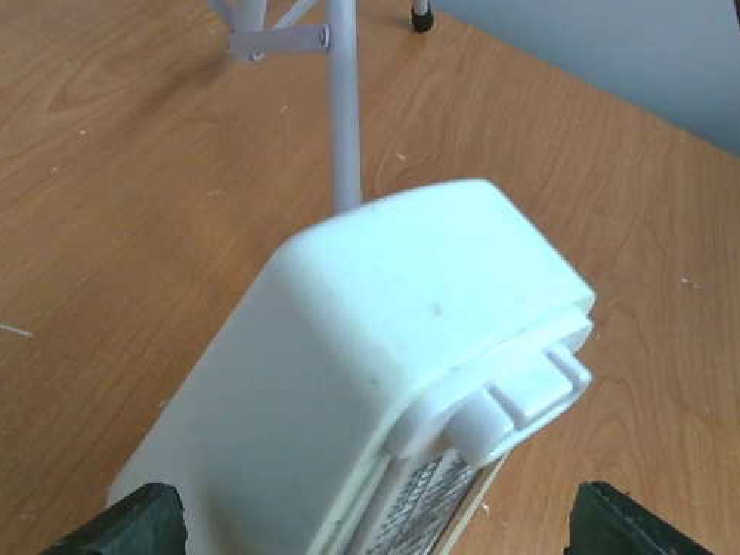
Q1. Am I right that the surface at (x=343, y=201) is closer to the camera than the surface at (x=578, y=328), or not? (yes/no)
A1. no

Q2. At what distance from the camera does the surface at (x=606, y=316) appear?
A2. The surface at (x=606, y=316) lies at roughly 37.0 cm from the camera.

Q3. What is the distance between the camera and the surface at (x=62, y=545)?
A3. The surface at (x=62, y=545) appears at a camera distance of 6.8 cm.

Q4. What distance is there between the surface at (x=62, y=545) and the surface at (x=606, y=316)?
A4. Measured point to point, the surface at (x=62, y=545) and the surface at (x=606, y=316) are 35.6 cm apart.

